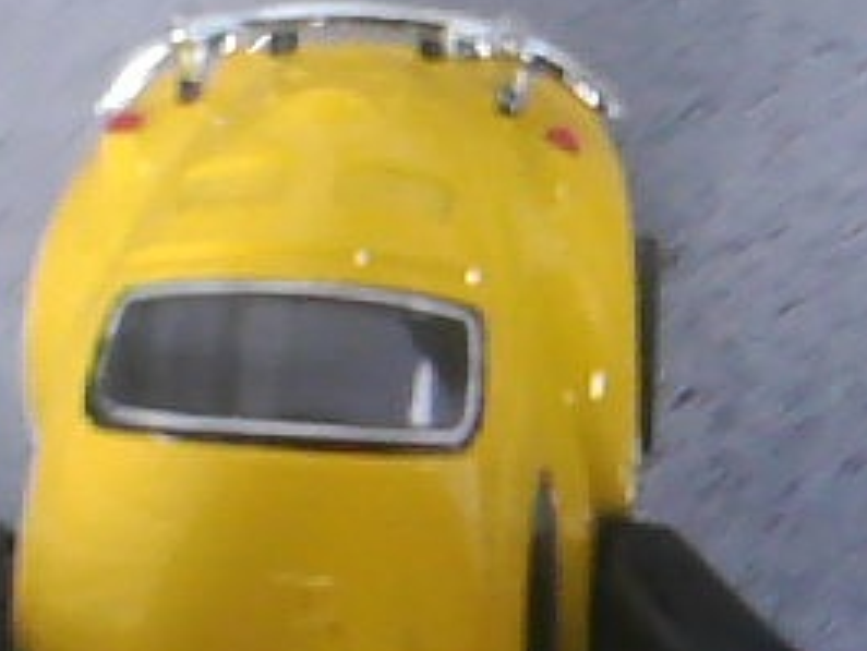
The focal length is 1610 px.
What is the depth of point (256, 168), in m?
0.106
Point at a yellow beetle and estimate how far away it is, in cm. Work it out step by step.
Location: (341, 332)
Opposite edges: (21, 552), (590, 575)
Span in pixels = √((590 - 21)² + (575 - 552)²) = 569 px
Real span ≈ 3.6 cm
Depth = focal length · real span / span in pixels = 1610 · 3.6 / 569 = 10.2 cm
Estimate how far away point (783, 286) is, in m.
0.296
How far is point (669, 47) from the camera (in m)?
0.312
